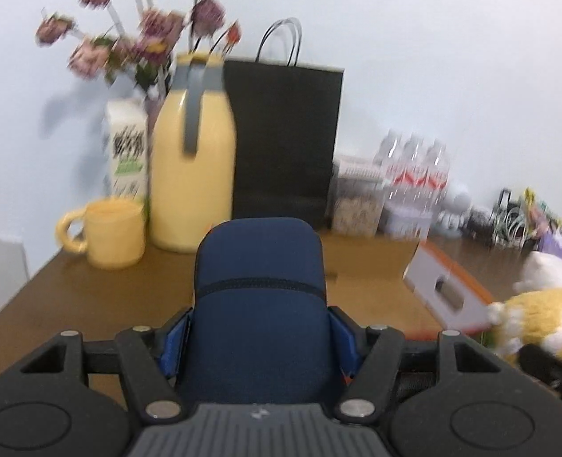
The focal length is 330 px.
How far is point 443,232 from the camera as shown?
77.7 centimetres

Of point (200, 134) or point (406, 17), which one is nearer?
point (200, 134)

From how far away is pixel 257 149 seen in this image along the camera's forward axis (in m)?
0.624

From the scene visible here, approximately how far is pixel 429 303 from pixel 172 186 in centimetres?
41.6

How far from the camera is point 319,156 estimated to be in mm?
628

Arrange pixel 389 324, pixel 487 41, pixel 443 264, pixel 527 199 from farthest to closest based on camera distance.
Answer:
pixel 527 199
pixel 487 41
pixel 443 264
pixel 389 324

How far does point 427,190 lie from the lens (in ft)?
2.418

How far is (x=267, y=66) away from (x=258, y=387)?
0.592 m

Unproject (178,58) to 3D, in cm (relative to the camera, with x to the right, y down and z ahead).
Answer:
(-15.4, -26.3, 44.4)

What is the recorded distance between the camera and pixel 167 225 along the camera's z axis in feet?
1.658

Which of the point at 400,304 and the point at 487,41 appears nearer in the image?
the point at 400,304

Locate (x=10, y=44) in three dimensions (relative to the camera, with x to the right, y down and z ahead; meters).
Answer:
(-0.703, -0.494, 0.550)

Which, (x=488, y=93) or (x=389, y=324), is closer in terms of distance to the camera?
(x=389, y=324)

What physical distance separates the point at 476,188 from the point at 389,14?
512 millimetres

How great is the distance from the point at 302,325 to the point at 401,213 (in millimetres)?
606

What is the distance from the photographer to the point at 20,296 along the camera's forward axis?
32.4 centimetres

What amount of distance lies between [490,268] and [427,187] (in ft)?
0.806

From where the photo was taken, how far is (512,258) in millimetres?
672

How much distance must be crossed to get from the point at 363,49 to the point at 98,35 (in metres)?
0.615

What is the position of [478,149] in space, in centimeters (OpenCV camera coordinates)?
(53.7, -21.2, 76.4)

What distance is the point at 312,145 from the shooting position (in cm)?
62.1

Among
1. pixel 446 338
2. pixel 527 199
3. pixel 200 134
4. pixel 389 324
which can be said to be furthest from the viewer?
pixel 527 199

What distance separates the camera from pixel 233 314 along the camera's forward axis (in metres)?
0.127
